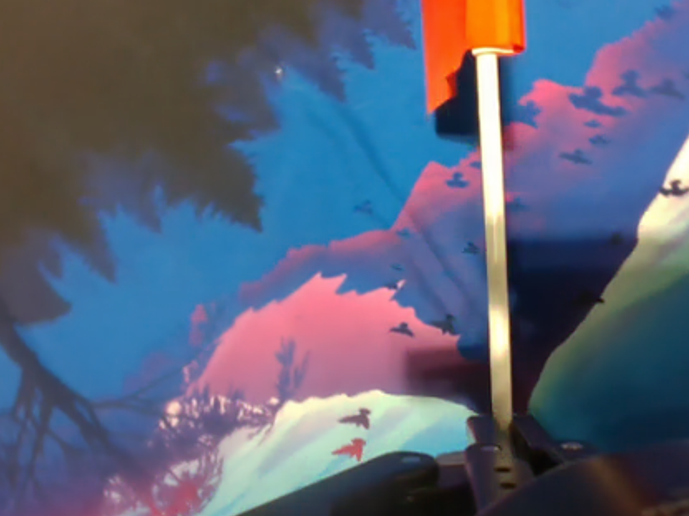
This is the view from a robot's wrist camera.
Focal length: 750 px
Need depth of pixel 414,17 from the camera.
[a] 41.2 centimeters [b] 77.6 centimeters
[a] 41.2 centimeters
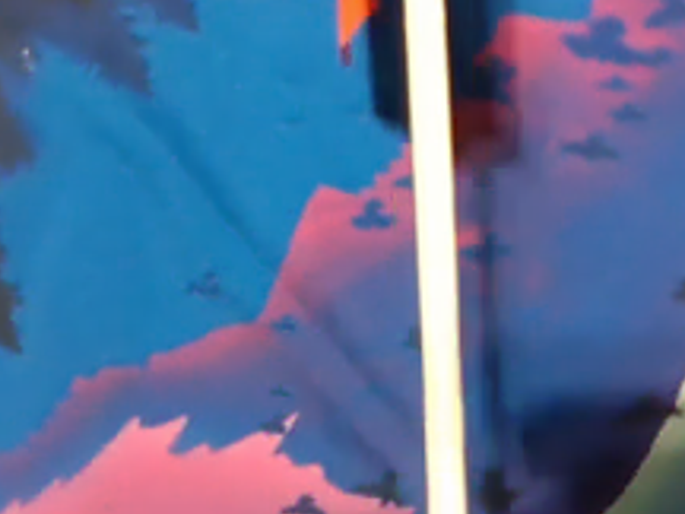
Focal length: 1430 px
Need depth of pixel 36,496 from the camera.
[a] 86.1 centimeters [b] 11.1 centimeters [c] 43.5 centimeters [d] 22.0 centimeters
[c] 43.5 centimeters
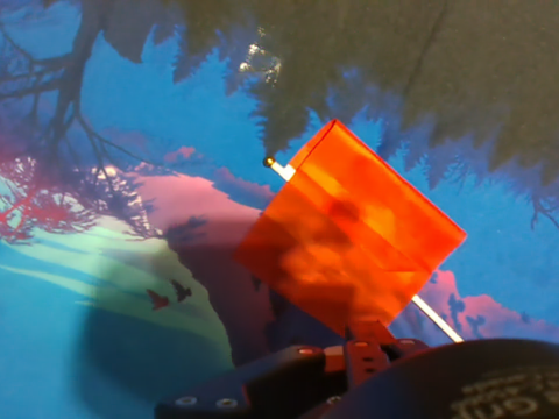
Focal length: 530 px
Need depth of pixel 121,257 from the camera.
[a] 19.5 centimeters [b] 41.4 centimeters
[b] 41.4 centimeters
